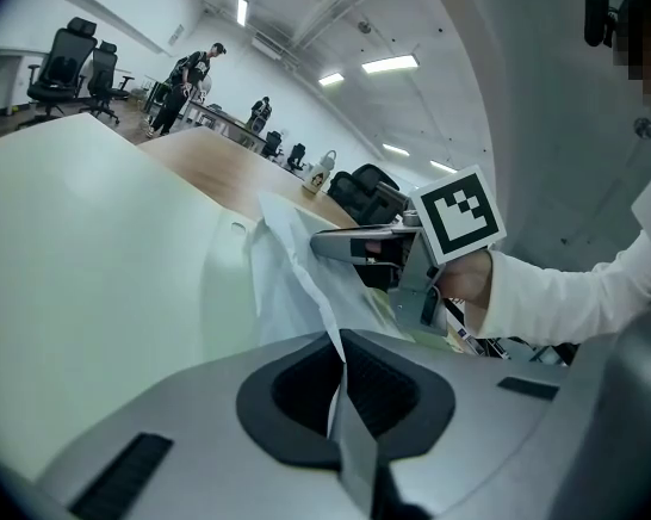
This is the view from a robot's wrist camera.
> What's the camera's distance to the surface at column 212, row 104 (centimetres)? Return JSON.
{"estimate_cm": 353}
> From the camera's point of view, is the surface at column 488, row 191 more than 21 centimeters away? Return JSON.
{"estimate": false}
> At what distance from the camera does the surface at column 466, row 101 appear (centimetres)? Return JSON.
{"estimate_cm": 211}
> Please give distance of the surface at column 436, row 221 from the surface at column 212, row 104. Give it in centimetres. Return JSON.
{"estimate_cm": 636}
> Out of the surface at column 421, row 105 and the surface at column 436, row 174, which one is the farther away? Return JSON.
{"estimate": "surface at column 436, row 174"}
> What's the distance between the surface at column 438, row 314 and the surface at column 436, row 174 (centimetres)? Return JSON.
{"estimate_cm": 619}
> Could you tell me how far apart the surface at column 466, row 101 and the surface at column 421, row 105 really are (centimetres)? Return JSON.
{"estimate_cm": 124}
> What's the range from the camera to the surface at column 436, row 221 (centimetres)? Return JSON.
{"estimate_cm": 12}
